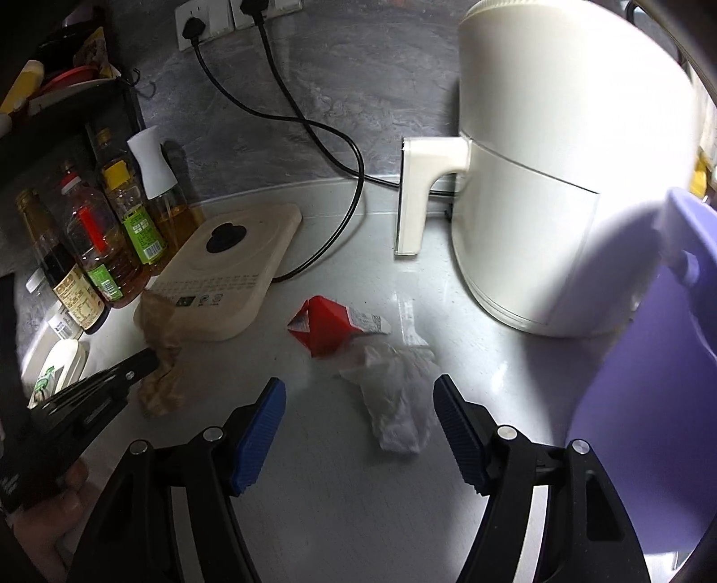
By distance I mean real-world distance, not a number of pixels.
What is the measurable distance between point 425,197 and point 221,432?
0.708 feet

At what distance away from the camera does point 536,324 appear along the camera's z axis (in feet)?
0.61

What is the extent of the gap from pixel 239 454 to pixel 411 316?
0.19 metres

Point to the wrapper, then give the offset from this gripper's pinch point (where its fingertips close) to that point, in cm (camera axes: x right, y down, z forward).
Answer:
(161,390), offset (-16.1, 3.0, 4.4)

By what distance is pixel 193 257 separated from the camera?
301 millimetres

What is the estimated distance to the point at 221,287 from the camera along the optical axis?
0.25 metres

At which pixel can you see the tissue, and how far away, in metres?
(398, 403), 0.163 metres

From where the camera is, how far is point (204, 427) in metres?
0.18

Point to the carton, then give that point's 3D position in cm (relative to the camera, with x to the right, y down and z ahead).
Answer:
[326,324], at (-2.3, 1.3, 20.1)

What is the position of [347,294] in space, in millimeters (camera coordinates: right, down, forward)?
(-10, -12, 263)

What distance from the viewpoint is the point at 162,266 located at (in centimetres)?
34.1

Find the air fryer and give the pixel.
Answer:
(551, 179)

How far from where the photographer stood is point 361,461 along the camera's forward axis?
0.16 meters

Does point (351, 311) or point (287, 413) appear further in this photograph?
point (351, 311)

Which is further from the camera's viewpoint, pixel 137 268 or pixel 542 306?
pixel 137 268

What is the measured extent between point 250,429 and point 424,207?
210 millimetres

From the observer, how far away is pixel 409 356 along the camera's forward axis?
18.3 cm

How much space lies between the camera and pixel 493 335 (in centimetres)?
21.2

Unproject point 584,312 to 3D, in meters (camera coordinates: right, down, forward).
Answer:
(0.173, 0.004, 0.159)

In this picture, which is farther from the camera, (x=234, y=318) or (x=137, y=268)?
(x=137, y=268)

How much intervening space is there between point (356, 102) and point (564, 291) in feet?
0.99
